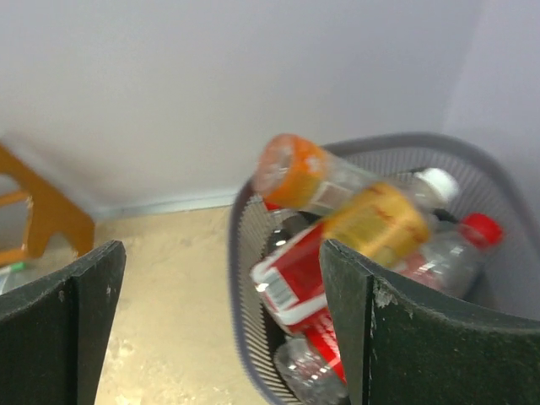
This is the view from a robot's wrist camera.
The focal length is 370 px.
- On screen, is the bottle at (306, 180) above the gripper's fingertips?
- Yes.
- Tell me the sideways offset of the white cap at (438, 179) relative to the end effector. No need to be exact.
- Looks like 0.18 m to the right.
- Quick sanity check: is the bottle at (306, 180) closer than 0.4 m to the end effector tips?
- yes
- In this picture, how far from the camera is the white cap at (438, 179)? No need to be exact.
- That's 0.30 m.
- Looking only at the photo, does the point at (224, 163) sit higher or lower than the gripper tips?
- The point at (224, 163) is higher in the photo.
